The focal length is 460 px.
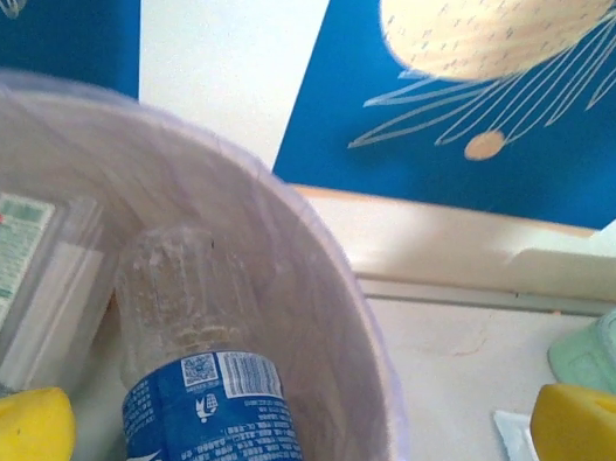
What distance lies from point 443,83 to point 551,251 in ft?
1.071

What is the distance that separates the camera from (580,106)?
411 millimetres

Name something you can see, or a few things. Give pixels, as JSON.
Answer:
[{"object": "blue-labelled clear bottle", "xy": [210, 423]}]

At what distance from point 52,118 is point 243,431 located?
0.512 feet

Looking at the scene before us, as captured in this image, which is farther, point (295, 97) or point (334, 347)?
point (295, 97)

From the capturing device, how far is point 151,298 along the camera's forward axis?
190mm

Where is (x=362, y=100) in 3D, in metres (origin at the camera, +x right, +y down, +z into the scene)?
(0.045, -0.108, 0.386)

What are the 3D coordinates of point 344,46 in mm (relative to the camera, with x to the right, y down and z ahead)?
(27, -137, 345)

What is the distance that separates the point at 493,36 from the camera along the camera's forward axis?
1.149 ft

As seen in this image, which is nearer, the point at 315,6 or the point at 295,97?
the point at 315,6

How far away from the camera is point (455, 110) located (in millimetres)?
403

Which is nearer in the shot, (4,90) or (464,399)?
(4,90)

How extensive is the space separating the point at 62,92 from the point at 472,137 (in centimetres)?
34.9

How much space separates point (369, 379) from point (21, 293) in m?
0.142

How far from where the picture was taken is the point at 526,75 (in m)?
0.380

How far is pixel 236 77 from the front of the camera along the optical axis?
14.08 inches

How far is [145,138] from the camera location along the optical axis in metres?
0.210

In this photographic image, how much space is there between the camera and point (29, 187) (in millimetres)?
227
